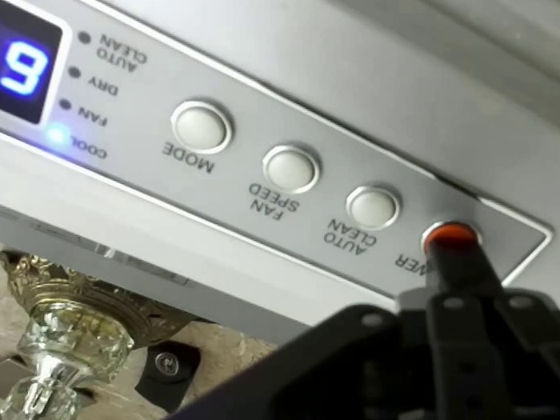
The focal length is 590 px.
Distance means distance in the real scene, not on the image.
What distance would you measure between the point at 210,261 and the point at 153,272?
0.088m

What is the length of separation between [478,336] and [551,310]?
0.076ft

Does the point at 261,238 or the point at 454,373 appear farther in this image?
the point at 261,238

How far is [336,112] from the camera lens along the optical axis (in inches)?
5.76

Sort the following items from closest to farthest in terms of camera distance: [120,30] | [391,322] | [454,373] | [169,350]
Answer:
1. [454,373]
2. [391,322]
3. [120,30]
4. [169,350]

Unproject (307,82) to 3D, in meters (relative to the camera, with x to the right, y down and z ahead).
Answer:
(0.007, -0.031, 0.142)

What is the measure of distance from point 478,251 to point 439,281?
17 mm

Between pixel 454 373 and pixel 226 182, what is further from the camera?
pixel 226 182

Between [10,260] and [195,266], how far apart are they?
575 millimetres

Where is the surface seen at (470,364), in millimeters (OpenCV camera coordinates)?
(32, 26, 95)

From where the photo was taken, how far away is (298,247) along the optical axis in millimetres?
175

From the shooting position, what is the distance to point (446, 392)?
0.089 meters

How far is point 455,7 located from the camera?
139 millimetres

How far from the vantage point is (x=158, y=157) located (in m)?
0.161

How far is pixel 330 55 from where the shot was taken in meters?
0.137

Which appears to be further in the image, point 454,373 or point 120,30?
point 120,30

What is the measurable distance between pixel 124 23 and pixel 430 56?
7.1cm

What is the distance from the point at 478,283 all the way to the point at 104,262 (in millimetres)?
183

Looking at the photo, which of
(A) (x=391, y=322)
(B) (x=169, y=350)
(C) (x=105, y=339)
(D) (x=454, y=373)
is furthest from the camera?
(B) (x=169, y=350)

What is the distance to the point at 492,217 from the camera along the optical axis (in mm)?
160

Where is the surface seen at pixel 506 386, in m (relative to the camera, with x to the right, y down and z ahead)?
(0.036, 0.028, 0.090)

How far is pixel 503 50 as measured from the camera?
14.3cm

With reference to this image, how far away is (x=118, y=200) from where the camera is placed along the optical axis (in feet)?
0.563
